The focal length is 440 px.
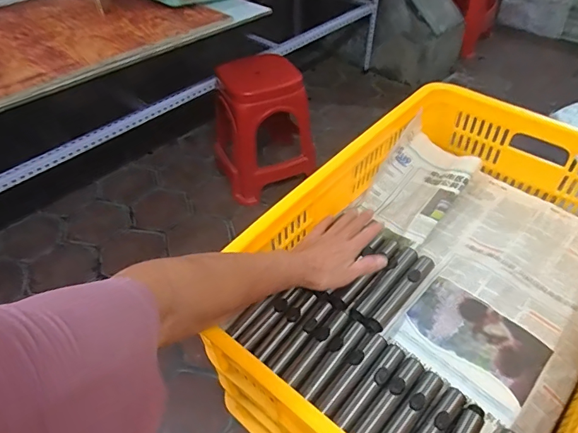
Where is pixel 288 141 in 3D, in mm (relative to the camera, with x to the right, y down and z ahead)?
(-1, -326, 1907)

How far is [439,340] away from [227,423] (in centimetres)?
66.5

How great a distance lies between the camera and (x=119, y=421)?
0.910 feet

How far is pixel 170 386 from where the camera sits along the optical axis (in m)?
1.178

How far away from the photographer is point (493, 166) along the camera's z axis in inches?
31.10

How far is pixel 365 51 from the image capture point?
2.238 meters

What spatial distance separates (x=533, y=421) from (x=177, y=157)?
1.711 m

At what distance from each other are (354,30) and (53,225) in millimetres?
1639

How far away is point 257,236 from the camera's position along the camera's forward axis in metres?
0.569

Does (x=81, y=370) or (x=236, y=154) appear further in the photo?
(x=236, y=154)

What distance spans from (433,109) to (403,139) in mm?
74

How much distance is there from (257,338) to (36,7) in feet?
4.144

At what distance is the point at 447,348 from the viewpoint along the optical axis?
1.884 ft

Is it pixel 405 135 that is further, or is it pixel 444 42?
pixel 444 42

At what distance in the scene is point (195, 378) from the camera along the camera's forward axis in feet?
3.824

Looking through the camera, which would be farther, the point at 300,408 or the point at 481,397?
the point at 481,397

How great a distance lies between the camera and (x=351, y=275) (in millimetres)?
600

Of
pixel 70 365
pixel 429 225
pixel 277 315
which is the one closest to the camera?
pixel 70 365

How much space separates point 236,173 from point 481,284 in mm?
1161

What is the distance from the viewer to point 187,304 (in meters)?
0.404

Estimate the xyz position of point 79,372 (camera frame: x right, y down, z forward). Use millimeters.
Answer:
(-116, 86, 242)

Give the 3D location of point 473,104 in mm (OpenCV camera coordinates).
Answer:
(316, -192, 752)

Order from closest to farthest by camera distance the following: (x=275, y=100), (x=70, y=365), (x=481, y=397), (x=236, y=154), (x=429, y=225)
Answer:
(x=70, y=365)
(x=481, y=397)
(x=429, y=225)
(x=275, y=100)
(x=236, y=154)
